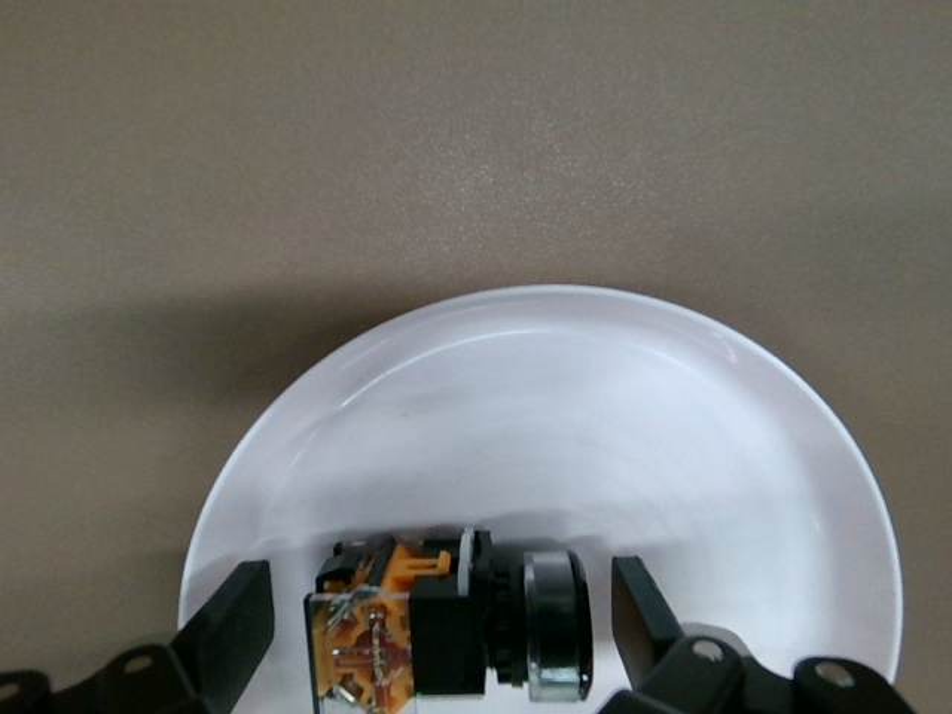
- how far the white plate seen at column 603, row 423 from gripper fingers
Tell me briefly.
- About 6.2 cm straight-line.
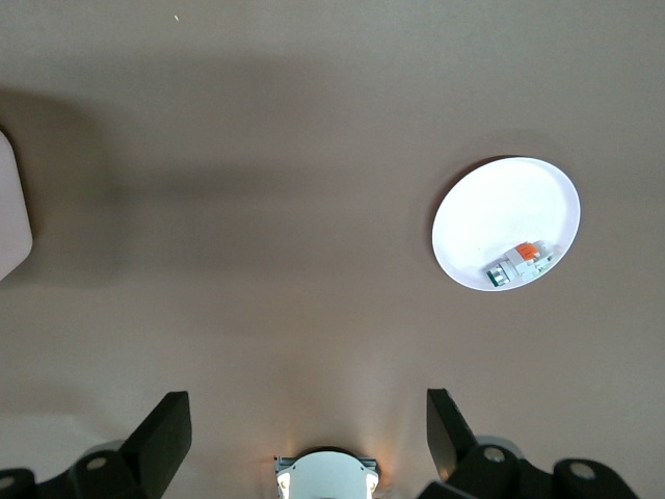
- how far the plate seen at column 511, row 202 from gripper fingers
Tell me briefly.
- About 43.3 cm straight-line.
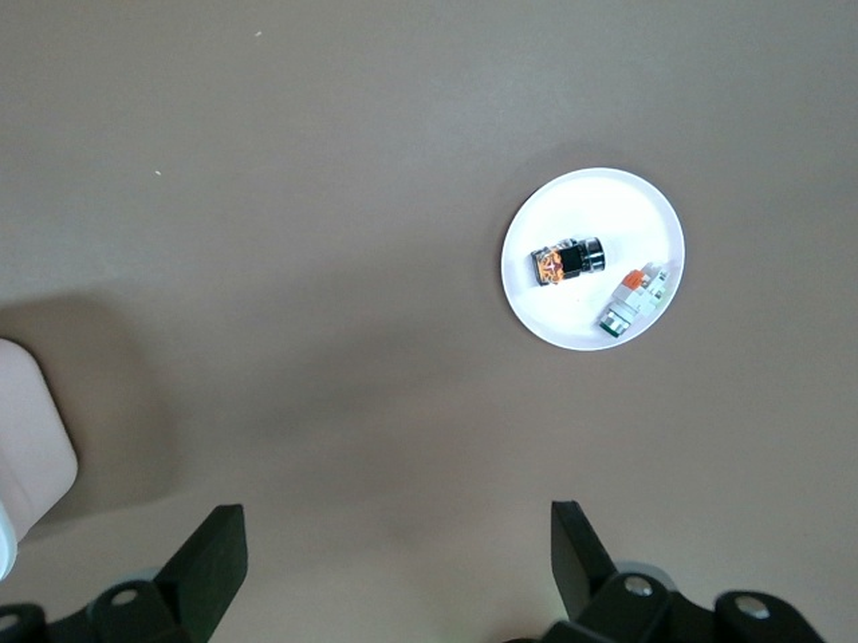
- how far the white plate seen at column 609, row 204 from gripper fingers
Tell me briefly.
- About 44.4 cm straight-line.
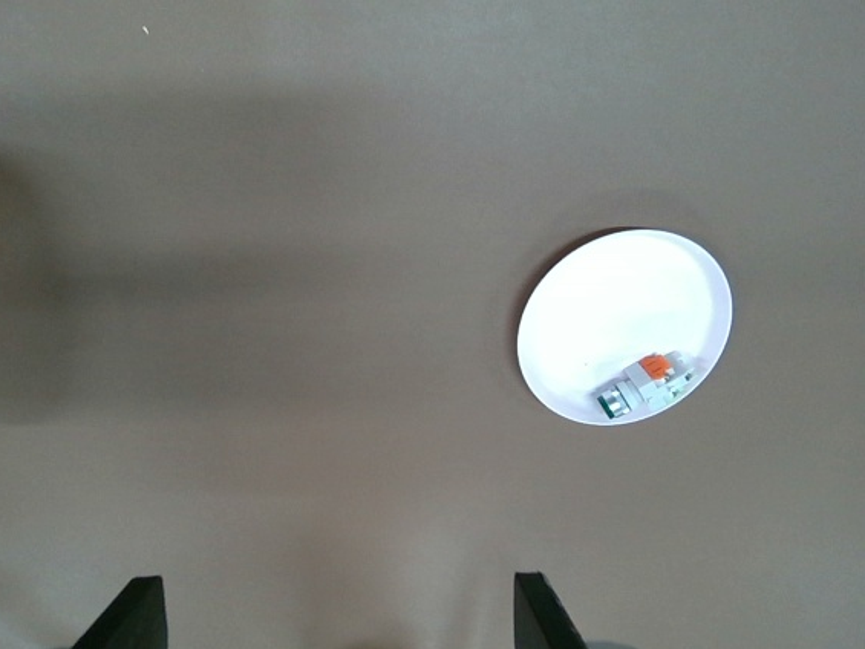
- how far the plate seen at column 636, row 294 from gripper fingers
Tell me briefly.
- About 44.0 cm straight-line.
